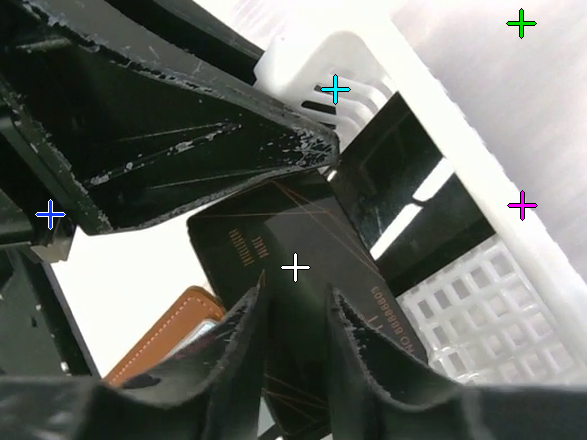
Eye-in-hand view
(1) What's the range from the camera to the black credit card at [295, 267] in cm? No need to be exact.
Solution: It's 15 cm away.
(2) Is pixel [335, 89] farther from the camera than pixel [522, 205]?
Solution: yes
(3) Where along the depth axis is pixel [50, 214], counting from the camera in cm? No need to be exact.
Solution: Looks like 13 cm.
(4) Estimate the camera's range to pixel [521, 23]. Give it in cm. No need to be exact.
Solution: 15 cm from the camera.
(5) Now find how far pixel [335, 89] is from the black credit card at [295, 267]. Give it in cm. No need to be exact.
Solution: It comes to 6 cm.
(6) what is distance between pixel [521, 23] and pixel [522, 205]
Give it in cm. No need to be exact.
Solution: My estimate is 9 cm.
